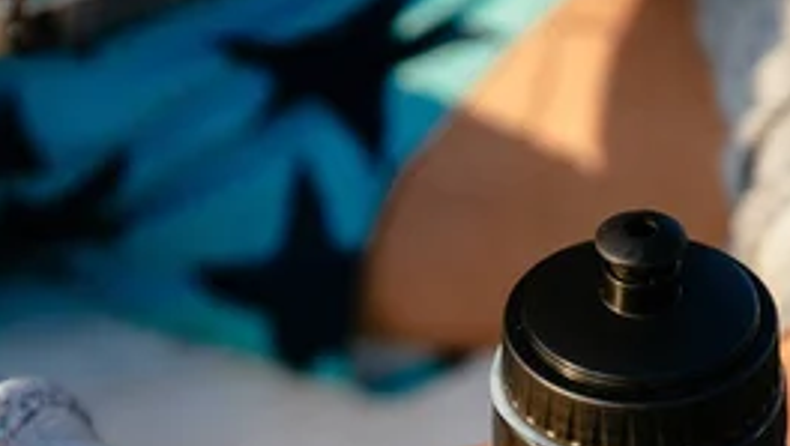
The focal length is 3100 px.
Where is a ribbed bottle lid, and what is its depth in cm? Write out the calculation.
Location: (641, 345)
Endpoints: (504, 336), (776, 351)
Span in pixels = √((776 − 504)² + (351 − 336)²) = 272 px
Actual span ≈ 6.8 cm
Depth = focal length × actual span / span in pixels = 3100 × 6.8 / 272 = 77.5 cm
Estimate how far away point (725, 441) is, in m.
0.780
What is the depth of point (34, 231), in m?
1.088
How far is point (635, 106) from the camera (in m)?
1.102
